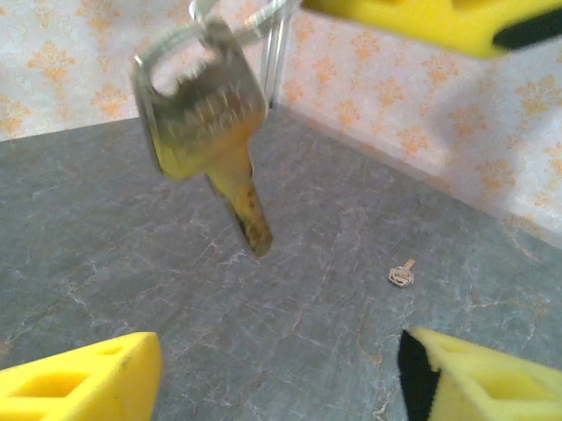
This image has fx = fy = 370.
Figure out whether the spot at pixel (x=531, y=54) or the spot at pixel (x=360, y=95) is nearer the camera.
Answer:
spot at pixel (x=531, y=54)
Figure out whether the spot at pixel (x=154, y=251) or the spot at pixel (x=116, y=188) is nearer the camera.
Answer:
spot at pixel (x=154, y=251)
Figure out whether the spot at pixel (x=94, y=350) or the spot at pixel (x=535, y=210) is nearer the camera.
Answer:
spot at pixel (x=94, y=350)
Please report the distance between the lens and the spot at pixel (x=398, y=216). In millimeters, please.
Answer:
491
